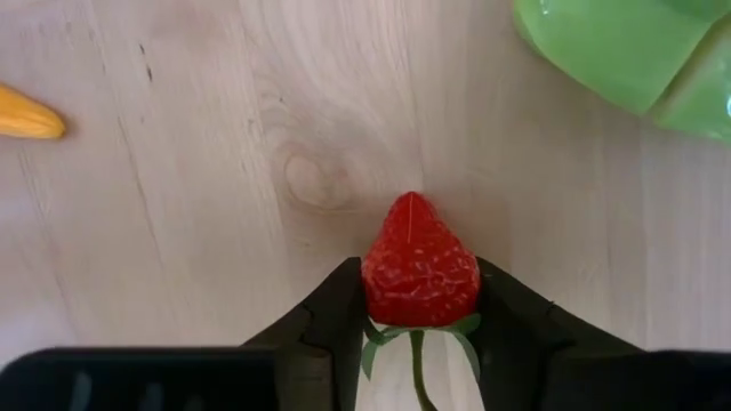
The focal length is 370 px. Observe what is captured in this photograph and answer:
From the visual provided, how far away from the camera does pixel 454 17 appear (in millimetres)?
90

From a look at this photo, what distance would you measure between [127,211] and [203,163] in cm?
3.3

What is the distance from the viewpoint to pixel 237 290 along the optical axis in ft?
0.383

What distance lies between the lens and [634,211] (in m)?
0.091

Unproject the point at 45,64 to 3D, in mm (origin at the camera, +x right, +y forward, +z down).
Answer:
(-101, 114, -45)

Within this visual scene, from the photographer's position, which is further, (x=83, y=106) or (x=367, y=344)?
(x=83, y=106)

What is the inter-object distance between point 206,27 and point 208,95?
0.059 feet

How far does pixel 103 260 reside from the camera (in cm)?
12.5

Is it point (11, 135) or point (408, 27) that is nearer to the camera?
point (408, 27)

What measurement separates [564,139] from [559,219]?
20mm

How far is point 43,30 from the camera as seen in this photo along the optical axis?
111 mm

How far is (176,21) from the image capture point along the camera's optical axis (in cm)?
10.3

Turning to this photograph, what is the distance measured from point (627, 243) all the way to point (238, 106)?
0.110m

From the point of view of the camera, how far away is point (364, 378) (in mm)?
114

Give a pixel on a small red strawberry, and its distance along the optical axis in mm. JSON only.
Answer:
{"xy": [419, 274], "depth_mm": 77}

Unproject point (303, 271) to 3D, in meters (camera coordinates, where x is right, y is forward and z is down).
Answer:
(-0.020, 0.111, 0.019)

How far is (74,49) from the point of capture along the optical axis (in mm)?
111
